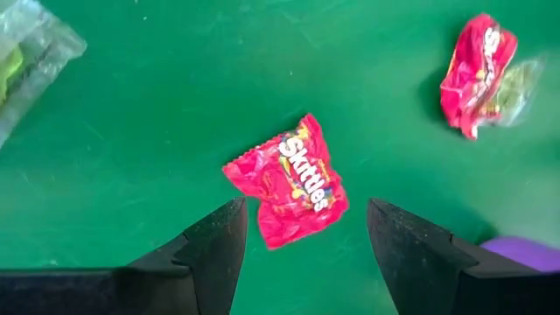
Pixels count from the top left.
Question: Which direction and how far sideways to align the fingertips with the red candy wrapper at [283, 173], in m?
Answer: left: 0.010

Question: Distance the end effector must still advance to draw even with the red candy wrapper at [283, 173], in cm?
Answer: 6.9

